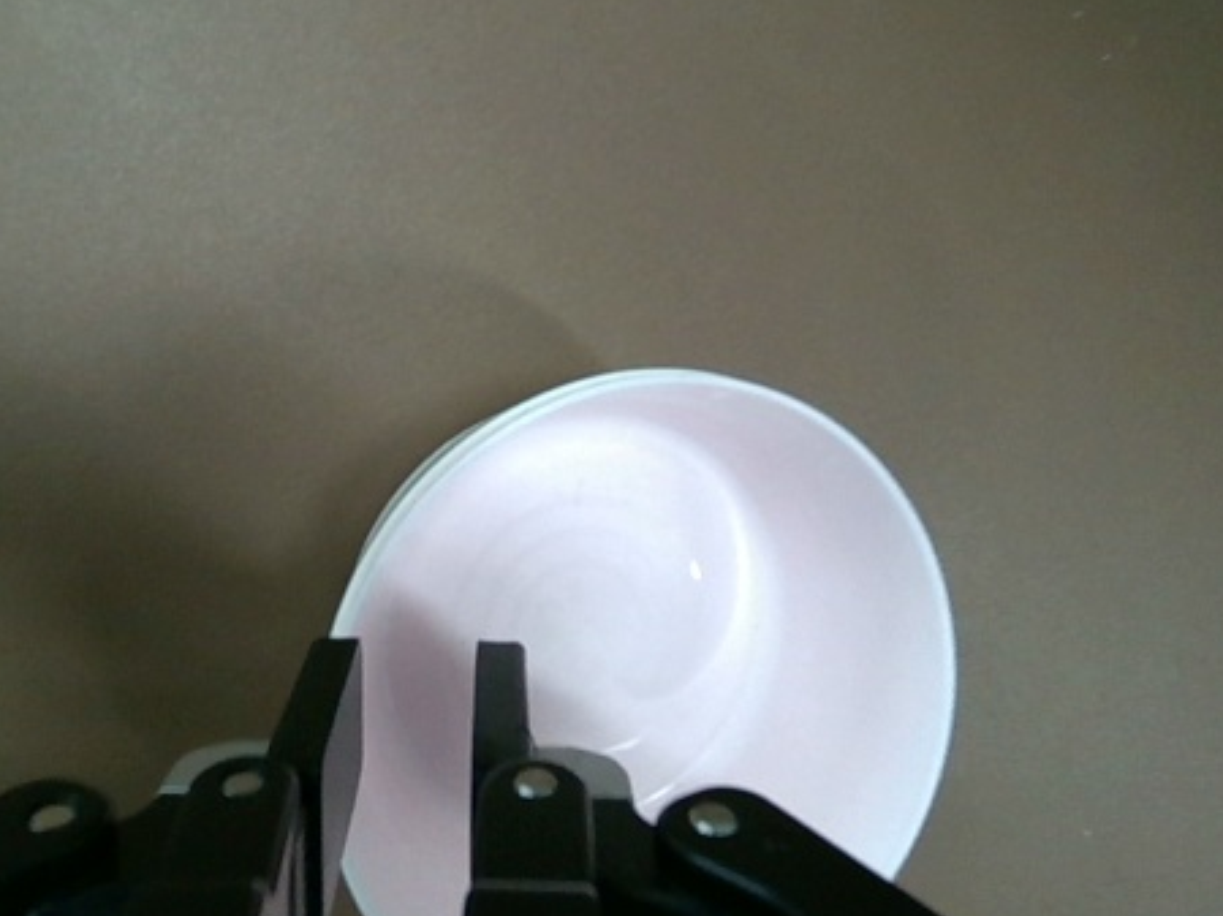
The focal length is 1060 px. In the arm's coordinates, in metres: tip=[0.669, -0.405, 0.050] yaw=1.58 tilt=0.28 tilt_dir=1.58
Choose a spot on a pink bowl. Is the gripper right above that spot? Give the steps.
Pink bowl: at (694, 650)
Where the gripper would land: (381, 630)
Gap right in the picture ≈ 0.063 m
Gap up in the picture ≈ -0.013 m
Picture right, in the arm's axes = (cos(yaw), sin(yaw)) = (cos(1.58), sin(1.58)) = (-0.009, 1.000)
Picture up, in the arm's axes = (-sin(yaw), cos(yaw)) = (-1.000, -0.009)
Move = gap right * picture right + gap up * picture up = 0.063 * (-0.009, 1.000) + (-0.013) * (-1.000, -0.009) = (0.012, 0.063) m
New position = tip + move = (0.669, -0.405) + (0.012, 0.063) = (0.681, -0.342) m
Distance to move = sqrt(0.012^2 + 0.063^2) = 0.064 m
Lined up (within 0.02 m)? 0.064 >= 0.02, so no
